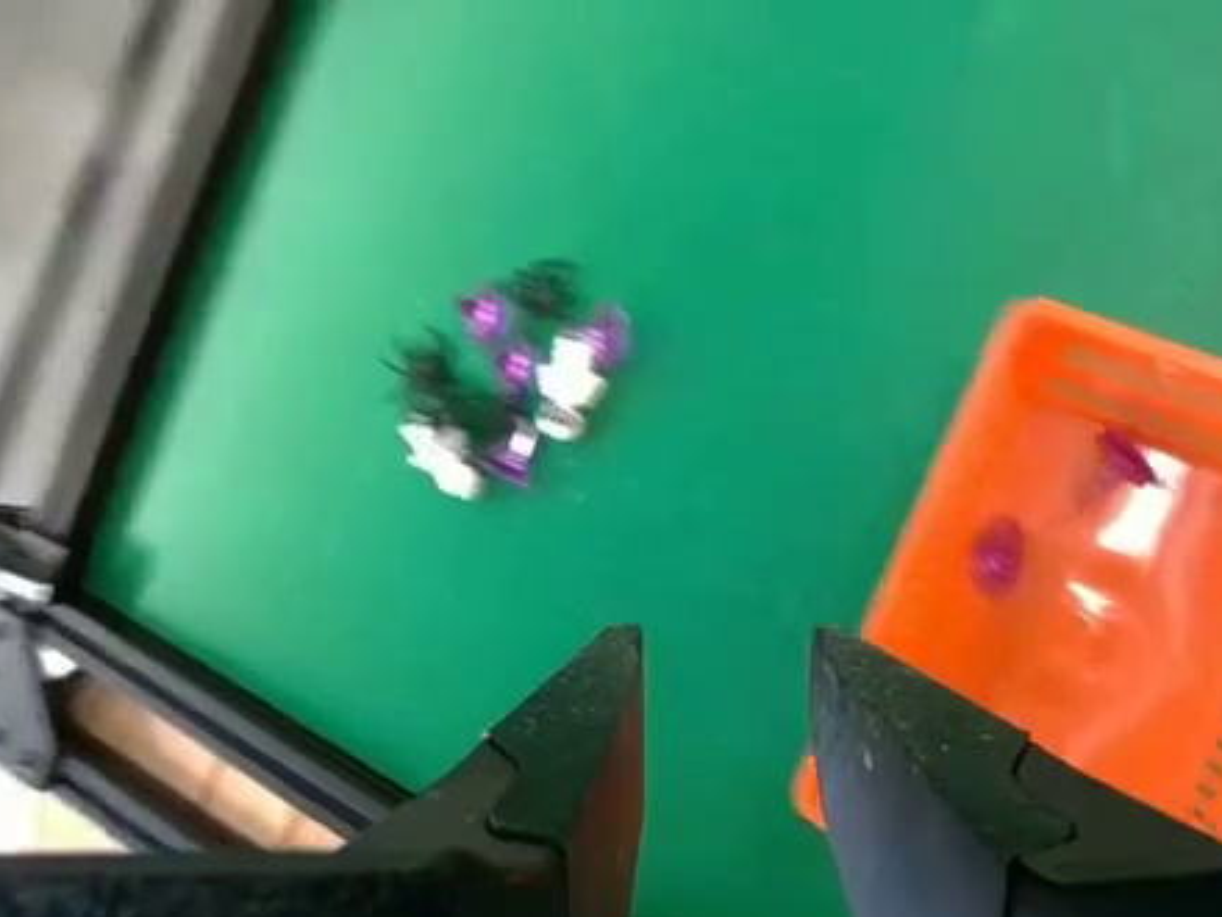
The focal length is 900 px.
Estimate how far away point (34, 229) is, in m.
1.539
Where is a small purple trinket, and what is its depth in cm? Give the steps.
Position in the image: (1001, 546)
Edge pixels: (997, 521), (997, 596)
Apparent span = 596 - 521 = 75 px
Actual span ~ 2.4 cm
Distance from the camera = focal length * actual span / apparent span = 900 * 2.4 / 75 = 28.8 cm
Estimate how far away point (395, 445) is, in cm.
35.4
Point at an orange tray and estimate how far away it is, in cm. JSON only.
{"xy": [1190, 651], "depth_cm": 26.9}
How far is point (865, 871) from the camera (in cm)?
8.6
